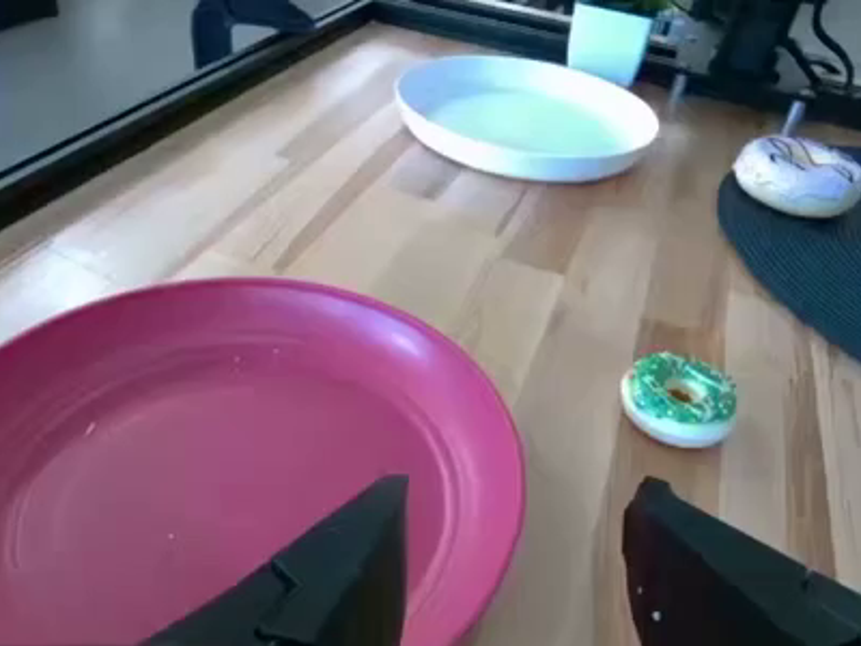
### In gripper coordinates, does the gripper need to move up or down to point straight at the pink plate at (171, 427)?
Down

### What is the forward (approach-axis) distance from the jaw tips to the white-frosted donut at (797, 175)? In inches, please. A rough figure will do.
15 in

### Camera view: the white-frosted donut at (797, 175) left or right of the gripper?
Right

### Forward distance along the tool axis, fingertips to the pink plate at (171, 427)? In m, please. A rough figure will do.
0.15 m

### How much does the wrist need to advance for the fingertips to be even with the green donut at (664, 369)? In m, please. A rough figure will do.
0.19 m

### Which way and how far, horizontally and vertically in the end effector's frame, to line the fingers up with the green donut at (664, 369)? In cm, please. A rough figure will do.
8 cm to the right, then 4 cm down

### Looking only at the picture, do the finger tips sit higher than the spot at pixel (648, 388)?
No

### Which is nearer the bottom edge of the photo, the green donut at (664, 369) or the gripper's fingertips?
The gripper's fingertips

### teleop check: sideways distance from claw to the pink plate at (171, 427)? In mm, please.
122 mm to the left

